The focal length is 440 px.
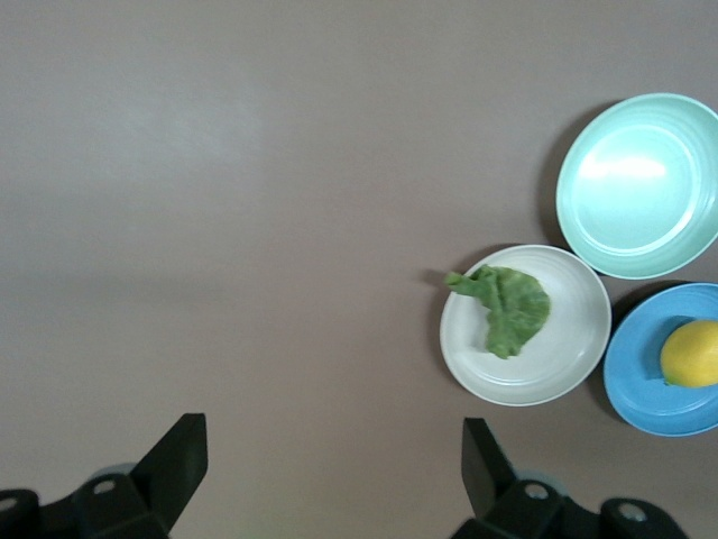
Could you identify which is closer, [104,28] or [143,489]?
[143,489]

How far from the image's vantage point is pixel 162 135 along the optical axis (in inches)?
18.74

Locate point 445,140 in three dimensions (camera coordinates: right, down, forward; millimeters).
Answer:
(92, -148, 481)

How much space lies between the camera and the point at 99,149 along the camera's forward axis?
1.570ft

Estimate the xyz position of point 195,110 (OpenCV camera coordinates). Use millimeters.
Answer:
(-182, -178, 471)

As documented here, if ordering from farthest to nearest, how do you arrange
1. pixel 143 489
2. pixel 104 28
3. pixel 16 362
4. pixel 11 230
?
1. pixel 16 362
2. pixel 11 230
3. pixel 104 28
4. pixel 143 489

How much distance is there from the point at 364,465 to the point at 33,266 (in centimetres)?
47.3

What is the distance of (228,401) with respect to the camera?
0.548 meters

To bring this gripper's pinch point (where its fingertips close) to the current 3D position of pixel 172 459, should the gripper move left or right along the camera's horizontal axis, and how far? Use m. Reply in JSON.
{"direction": "left", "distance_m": 0.045}

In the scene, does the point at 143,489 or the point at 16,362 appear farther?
the point at 16,362

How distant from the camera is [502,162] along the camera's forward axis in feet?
1.598

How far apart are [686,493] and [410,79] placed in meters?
0.650

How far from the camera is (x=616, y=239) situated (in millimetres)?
498

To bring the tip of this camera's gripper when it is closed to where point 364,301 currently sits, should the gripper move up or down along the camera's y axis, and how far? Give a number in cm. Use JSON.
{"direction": "up", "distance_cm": 3.0}

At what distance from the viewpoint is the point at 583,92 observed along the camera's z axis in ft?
1.547

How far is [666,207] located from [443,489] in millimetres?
445

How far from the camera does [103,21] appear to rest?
1.478ft

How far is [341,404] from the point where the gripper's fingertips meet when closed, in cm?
40.0

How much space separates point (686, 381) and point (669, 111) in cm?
29.9

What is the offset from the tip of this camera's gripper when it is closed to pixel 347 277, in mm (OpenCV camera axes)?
(-8, -58, 350)

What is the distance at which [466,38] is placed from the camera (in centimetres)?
45.9

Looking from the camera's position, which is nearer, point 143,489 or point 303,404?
point 143,489

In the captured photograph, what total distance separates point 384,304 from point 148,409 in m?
0.328

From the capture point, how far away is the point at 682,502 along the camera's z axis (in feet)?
1.933

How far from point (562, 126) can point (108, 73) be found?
0.497 meters

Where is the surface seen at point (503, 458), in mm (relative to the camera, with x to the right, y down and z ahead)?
(40, 52, 122)

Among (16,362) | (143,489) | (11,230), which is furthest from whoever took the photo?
(16,362)
